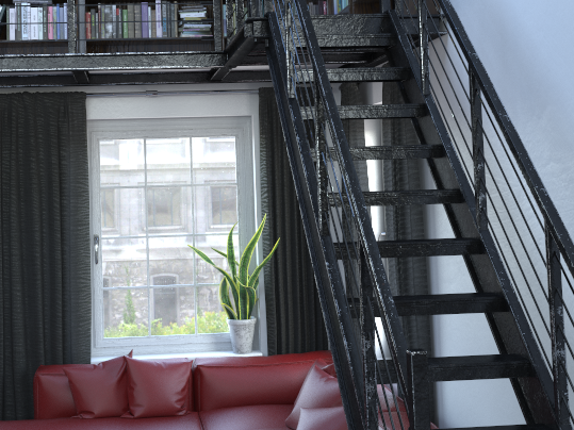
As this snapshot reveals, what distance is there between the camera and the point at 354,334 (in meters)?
2.96

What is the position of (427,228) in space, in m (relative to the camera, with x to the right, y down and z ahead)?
(0.71, 0.06, 4.95)

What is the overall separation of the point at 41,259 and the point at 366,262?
3820 millimetres

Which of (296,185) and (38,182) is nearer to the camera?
(296,185)

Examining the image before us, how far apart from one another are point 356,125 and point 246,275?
125 centimetres

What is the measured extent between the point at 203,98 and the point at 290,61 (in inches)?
103

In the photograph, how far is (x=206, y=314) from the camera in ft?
21.6

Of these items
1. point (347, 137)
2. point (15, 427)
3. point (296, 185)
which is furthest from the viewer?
point (347, 137)

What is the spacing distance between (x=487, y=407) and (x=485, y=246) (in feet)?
3.90

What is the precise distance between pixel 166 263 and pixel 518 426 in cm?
383

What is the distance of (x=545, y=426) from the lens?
300 centimetres

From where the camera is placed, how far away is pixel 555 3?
3.37m

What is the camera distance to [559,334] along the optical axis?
113 inches

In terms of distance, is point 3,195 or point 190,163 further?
point 190,163

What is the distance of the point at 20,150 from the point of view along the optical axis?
20.0 ft

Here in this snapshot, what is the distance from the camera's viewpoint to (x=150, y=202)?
6479mm

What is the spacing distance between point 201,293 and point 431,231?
217cm

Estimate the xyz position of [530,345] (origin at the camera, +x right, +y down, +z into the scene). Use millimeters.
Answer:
(751, 397, 3076)

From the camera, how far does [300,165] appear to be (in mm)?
3696

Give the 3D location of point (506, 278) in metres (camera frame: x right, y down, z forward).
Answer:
(0.72, 0.20, 3.26)

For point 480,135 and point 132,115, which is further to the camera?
point 132,115

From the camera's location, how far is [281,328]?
637cm

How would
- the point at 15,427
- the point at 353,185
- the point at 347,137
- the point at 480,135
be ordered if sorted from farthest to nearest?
the point at 347,137 → the point at 15,427 → the point at 480,135 → the point at 353,185
